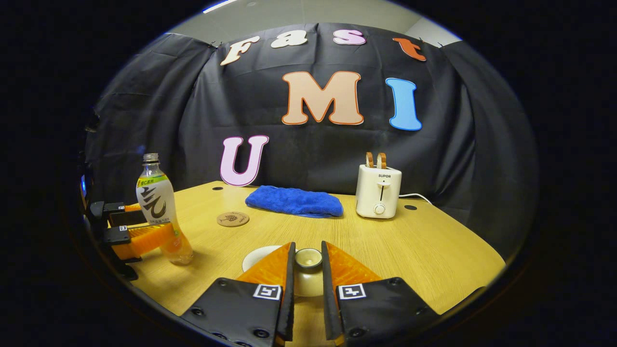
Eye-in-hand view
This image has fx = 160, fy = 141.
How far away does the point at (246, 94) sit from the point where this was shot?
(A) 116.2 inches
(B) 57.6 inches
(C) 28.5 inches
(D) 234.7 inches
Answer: C
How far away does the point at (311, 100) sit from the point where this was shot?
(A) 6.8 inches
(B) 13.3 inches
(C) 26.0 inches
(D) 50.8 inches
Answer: C
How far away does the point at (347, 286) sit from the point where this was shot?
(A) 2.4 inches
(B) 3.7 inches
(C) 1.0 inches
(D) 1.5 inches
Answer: A
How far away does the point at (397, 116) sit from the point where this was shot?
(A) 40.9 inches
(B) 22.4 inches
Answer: B
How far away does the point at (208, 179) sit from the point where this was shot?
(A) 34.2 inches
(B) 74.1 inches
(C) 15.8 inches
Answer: A
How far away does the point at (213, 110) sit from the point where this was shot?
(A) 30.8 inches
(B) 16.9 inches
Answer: A
